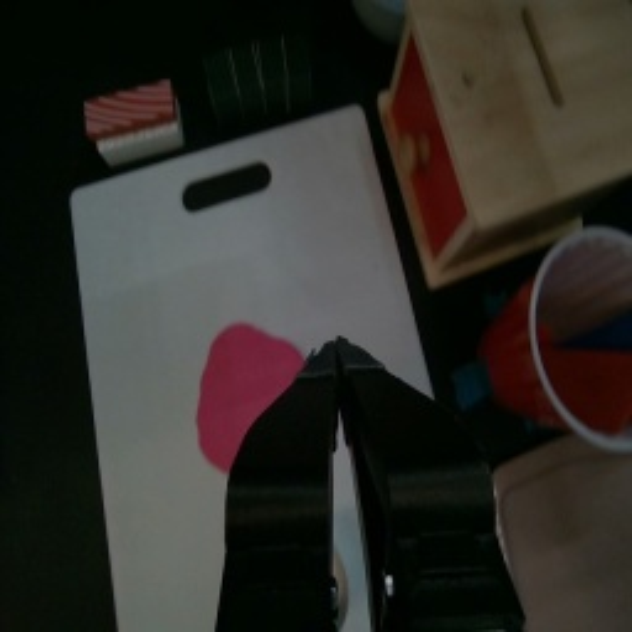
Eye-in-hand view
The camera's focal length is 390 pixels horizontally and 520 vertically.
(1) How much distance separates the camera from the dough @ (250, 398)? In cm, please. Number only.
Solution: 30.3
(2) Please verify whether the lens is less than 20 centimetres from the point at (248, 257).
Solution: No
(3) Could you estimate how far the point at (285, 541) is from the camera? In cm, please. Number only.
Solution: 7.0
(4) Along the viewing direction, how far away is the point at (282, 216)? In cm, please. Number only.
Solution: 32.7
